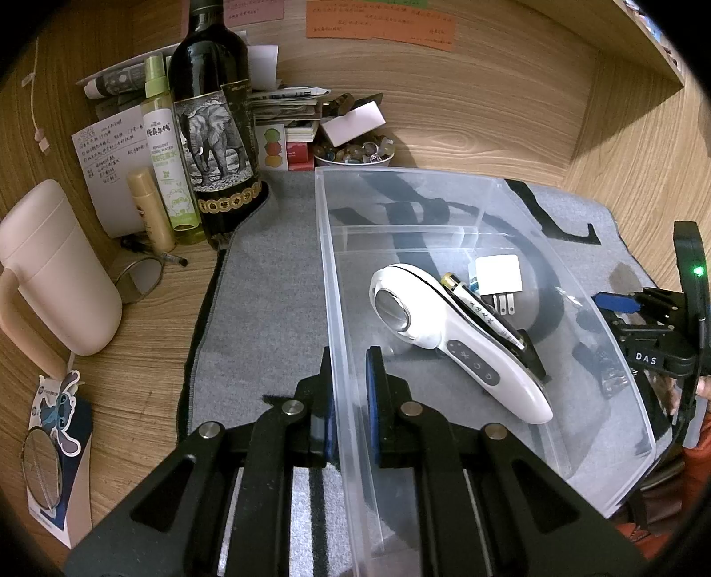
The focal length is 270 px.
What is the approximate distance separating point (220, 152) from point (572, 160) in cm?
61.6

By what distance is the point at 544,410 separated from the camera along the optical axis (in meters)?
0.12

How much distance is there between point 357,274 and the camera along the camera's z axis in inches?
8.86

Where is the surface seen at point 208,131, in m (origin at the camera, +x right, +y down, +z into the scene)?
(-0.112, -0.119, 0.161)

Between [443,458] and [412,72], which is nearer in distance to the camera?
[443,458]

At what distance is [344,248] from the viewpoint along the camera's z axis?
238 millimetres

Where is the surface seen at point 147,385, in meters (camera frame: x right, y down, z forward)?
(-0.159, 0.075, 0.155)

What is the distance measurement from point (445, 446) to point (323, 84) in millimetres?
403

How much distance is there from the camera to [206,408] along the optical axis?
0.14 meters

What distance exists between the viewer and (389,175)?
199 mm

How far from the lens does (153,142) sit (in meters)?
0.17

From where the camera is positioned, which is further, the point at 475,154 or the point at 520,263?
the point at 475,154

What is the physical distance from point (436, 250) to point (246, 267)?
0.17 meters

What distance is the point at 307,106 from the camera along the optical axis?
8.99 inches

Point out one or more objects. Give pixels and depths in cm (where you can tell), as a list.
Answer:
- white plug adapter [498, 275]: 18.4 cm
- pink mug [58, 275]
- battery [478, 311]: 16.9 cm
- clear plastic box [330, 266]
- green spray bottle [167, 164]: 19.6 cm
- wine bottle [213, 116]: 15.5 cm

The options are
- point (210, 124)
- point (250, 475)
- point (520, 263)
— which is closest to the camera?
point (250, 475)

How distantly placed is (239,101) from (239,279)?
147 millimetres

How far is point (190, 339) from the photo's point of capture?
0.19m
